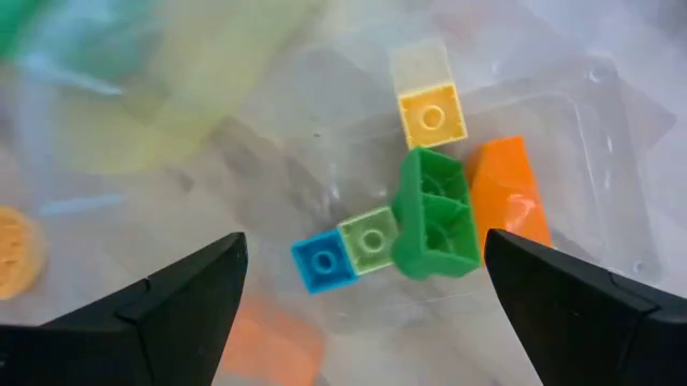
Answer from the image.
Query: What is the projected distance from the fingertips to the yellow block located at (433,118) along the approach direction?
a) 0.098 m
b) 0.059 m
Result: a)
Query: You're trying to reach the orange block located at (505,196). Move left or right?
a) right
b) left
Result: a)
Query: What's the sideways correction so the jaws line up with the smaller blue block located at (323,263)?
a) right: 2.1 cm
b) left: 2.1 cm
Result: b)
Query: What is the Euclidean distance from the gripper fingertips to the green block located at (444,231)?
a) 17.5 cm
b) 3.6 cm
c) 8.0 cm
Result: c)
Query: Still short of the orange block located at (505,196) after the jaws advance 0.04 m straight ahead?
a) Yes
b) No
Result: a)
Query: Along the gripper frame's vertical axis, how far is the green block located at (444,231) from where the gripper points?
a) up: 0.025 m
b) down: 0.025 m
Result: b)
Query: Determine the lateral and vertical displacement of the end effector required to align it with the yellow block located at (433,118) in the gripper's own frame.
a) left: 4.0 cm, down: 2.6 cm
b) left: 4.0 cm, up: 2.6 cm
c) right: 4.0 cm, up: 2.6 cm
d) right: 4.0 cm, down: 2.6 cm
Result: c)
